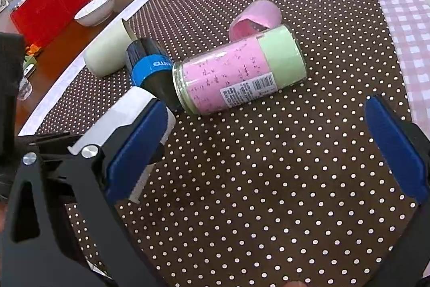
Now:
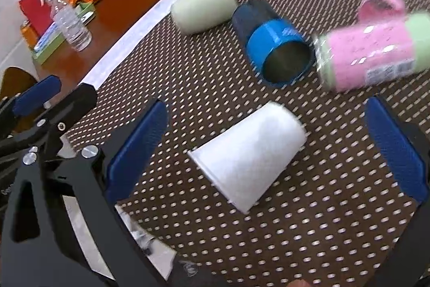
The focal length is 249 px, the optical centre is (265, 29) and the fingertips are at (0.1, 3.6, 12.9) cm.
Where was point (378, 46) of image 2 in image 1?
[229, 66]
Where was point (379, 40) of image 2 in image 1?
[230, 60]
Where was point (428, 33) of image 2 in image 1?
[286, 46]
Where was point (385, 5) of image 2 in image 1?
[257, 25]
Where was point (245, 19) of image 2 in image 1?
[131, 57]
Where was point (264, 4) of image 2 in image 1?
[149, 41]
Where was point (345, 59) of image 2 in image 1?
[198, 83]
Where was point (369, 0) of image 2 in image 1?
[238, 23]
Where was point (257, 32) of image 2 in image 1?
[136, 67]
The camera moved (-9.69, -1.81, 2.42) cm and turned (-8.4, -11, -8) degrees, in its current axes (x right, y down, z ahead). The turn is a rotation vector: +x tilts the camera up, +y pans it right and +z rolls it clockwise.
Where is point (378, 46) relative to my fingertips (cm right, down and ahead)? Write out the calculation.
In image 1: (229, 66)
Lens distortion: too large to triangulate
Estimated depth ≈ 21.7 cm
Right of the camera ≈ 10.6 cm
Down from the camera ≈ 1.6 cm
From the fingertips = (right, down, depth) - fingertips = (10.6, 1.6, 21.7) - (0.1, 3.6, 12.9) = (10.5, -2.0, 8.8) cm
If I closed now, would that point be between the fingertips? no
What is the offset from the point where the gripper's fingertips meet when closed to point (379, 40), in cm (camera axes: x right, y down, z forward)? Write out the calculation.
In image 1: (230, 60)
Lens distortion: too large to triangulate
Estimated depth ≈ 21.9 cm
Right of the camera ≈ 10.8 cm
Down from the camera ≈ 1.0 cm
From the fingertips = (right, down, depth) - fingertips = (10.8, 1.0, 21.9) - (0.1, 3.6, 12.9) = (10.7, -2.6, 9.0) cm
If I closed now, would that point be between the fingertips? no
